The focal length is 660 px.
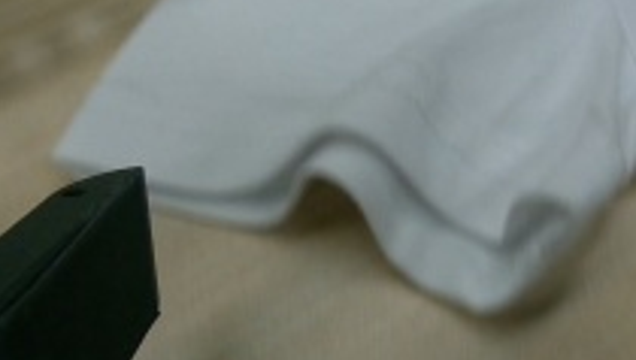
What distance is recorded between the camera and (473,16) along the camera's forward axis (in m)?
0.155

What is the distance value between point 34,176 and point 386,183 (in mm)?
73

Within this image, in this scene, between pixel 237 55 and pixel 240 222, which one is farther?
pixel 237 55

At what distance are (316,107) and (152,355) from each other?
6.0cm

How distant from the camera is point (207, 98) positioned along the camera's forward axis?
0.148 m

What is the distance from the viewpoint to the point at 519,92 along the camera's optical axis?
0.471 ft

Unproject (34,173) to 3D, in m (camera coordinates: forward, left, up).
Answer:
(0.142, 0.058, 0.001)

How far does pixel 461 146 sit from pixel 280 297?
0.161 ft

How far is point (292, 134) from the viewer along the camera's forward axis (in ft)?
0.467

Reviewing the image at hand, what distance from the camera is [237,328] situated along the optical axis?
123 millimetres

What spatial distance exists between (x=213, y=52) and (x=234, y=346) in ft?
0.226

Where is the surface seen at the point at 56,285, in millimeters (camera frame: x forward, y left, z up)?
(71, 27, -11)

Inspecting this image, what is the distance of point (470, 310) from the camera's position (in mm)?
121

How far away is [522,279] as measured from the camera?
12.3cm

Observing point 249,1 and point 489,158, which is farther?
point 249,1

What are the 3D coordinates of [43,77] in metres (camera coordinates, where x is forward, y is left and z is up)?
(0.154, 0.062, 0.024)

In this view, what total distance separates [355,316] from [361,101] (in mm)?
48

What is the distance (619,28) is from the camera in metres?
0.150

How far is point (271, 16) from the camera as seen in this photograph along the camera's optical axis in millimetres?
159

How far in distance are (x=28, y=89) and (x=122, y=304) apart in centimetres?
8.7

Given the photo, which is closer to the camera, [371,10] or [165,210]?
[165,210]
